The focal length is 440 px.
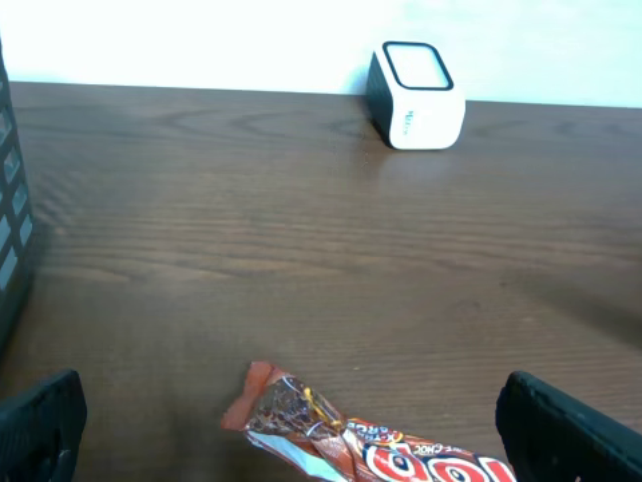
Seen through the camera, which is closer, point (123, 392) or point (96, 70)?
point (123, 392)

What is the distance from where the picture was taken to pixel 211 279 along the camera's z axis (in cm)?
32.0

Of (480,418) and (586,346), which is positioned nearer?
(480,418)

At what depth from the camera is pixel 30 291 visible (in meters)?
0.285

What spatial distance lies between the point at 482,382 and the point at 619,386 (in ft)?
0.316

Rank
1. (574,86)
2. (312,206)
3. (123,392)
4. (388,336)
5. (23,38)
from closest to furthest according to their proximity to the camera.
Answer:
1. (123,392)
2. (388,336)
3. (312,206)
4. (23,38)
5. (574,86)

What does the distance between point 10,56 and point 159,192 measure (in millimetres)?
321

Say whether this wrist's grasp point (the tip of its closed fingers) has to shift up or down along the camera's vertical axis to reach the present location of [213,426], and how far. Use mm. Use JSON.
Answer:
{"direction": "down", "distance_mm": 69}

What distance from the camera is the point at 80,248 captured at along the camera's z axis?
12.67 inches

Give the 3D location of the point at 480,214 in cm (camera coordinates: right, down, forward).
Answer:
(15.4, -2.5, 43.4)

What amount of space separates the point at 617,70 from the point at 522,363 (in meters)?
0.592

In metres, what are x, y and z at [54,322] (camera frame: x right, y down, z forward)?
(-0.175, 0.053, 0.270)

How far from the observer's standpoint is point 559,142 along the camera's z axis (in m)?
0.591

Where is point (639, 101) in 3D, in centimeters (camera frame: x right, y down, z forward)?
(50.7, -22.3, 72.7)

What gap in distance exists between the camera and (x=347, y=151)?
1.623 feet

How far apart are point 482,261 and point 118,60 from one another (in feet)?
1.608

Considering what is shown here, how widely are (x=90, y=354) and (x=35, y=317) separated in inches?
1.98

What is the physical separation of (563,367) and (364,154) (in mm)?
287

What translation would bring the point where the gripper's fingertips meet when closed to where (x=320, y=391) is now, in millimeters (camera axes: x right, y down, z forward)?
(7, 57, 169)

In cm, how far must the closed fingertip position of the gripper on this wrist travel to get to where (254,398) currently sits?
15.2

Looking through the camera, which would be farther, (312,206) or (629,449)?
(312,206)

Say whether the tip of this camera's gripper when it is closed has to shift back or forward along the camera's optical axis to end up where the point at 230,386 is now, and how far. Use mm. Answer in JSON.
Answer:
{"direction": "forward", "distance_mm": 162}

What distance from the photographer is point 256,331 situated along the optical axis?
0.951ft

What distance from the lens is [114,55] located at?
528 millimetres

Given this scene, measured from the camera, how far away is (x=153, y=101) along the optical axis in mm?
527

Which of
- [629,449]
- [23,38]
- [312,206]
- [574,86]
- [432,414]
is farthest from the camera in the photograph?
[574,86]

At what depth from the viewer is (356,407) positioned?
260 millimetres
